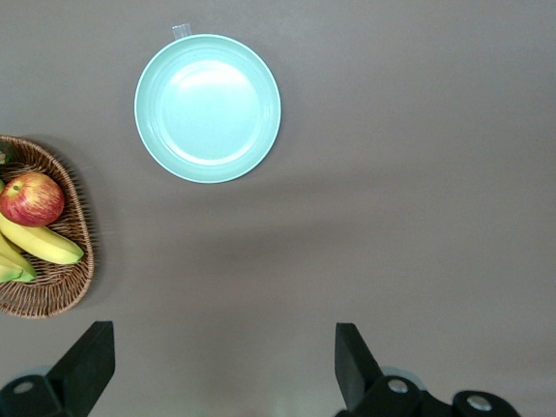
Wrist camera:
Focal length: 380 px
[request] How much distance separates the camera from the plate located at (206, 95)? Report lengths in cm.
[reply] Roughly 51.7cm.
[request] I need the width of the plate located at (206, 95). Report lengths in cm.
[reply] roughly 19.5cm
